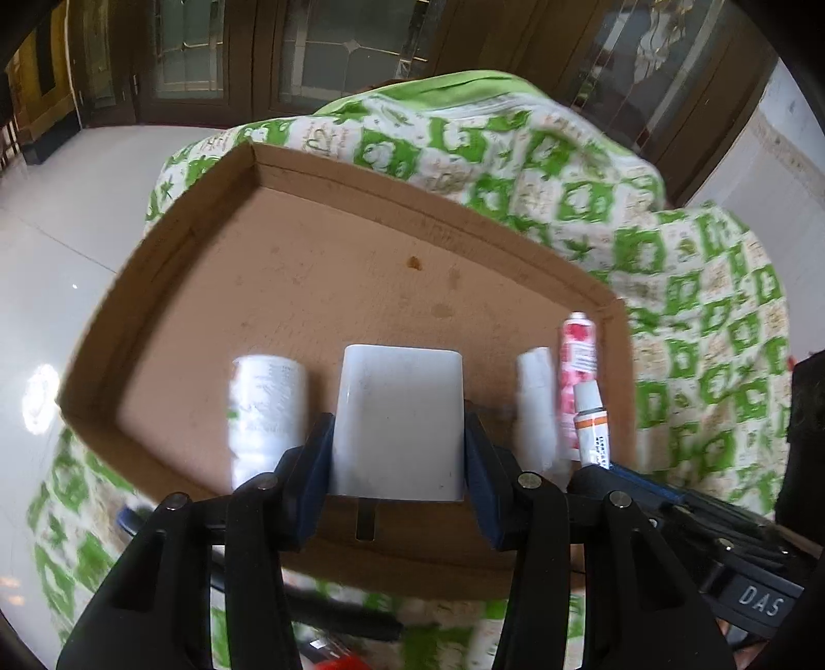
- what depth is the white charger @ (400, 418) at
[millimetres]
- About 103 mm from the camera.
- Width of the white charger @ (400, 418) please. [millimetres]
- Probably around 44 mm.
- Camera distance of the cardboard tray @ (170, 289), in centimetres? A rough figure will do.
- Around 15 cm.
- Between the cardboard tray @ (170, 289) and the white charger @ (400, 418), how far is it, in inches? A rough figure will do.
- Just about 6 in.
